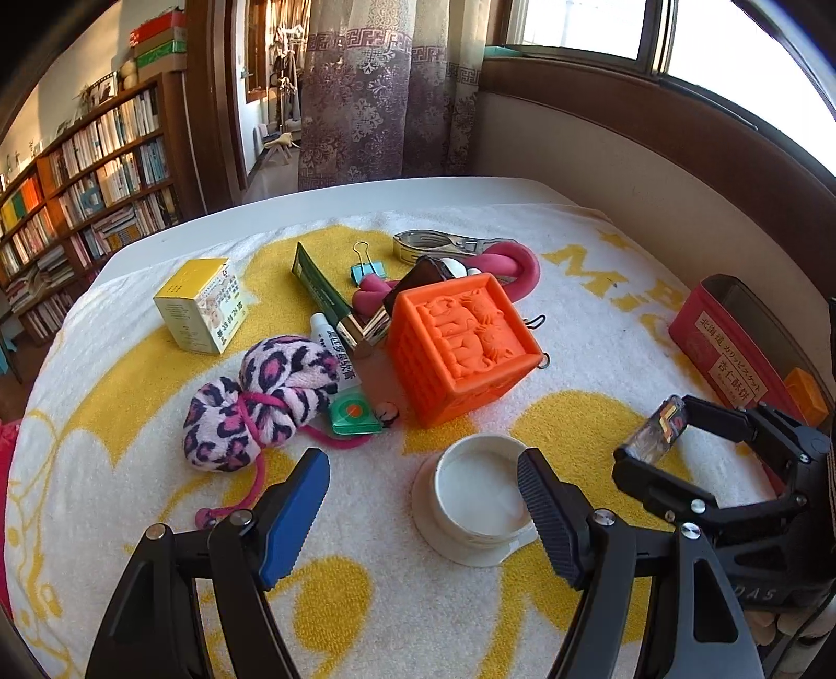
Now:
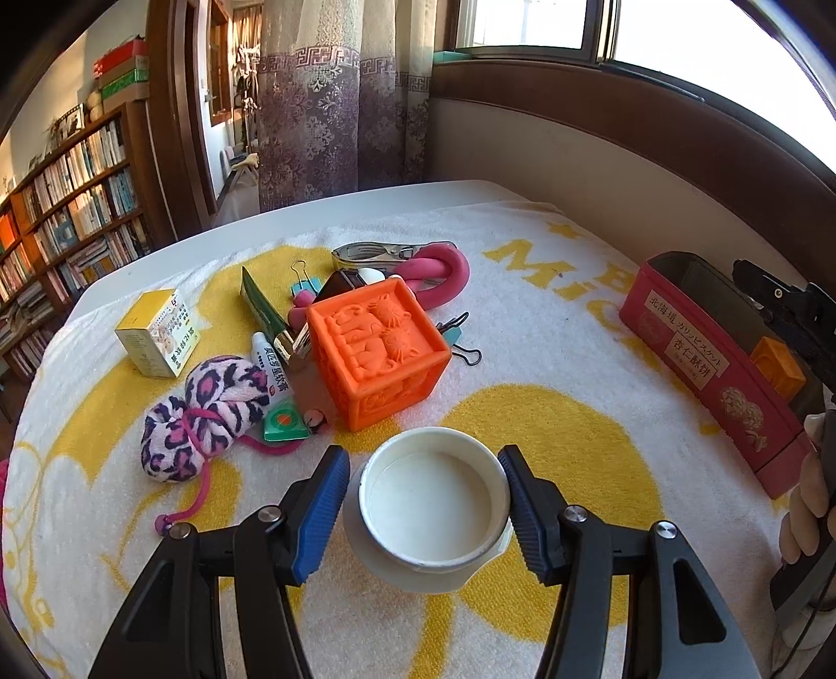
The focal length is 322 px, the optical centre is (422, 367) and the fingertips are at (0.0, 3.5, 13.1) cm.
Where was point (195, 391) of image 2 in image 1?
[257, 373]
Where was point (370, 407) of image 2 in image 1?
[455, 404]
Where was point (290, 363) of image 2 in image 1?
[356, 350]
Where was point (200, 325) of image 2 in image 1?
[247, 300]
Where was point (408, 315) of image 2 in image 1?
[501, 314]
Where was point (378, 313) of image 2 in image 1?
[472, 308]
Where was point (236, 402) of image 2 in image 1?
[304, 389]
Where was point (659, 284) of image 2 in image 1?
[710, 306]
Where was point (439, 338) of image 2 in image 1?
[532, 340]
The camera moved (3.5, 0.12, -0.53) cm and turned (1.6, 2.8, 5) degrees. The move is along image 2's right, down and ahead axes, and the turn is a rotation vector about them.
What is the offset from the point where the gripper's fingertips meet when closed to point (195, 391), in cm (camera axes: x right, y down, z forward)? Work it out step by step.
Match in image 1: (257, 373)
Lens distortion: too large to triangulate
Depth by eye: about 13.3 cm
Right of the camera: about -11.5 cm
Down from the camera: about 1.2 cm
Offset = (right, down, depth) - fingertips = (-11.5, 1.2, 13.3) - (0.0, 3.5, 13.1) = (-11.5, -2.3, 0.2) cm
Between the fingers? no
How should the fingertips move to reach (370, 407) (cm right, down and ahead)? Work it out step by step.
Match in image 1: (455, 404)
Lens distortion: small
Without the rotation = (455, 404) rotated by (-1.6, -2.8, -5) degrees = (443, 411)
Shift in x = 443 - 370 = 73 px
Pixels from centre = 443 - 422 = 21 px
Depth = (focal length * move right - pixels from centre * move ahead) / shift = (322 * 3.5 - 21 * (-0.53)) / 73 = (1127 - (-11.13)) / 73 = 1138.13 / 73 = 15.6 cm
Right of the camera = (x - centre x) * depth / focal length = (370 - 422) * 15.6 / 322 = -2.5 cm
Down from the camera = (y - centre y) * depth / focal length = (407 - 367) * 15.6 / 322 = 1.9 cm
Offset = (right, down, depth) - fingertips = (-2.5, 1.9, 15.6) - (0.0, 3.5, 13.1) = (-2.5, -1.6, 2.5) cm
Between the fingers? no
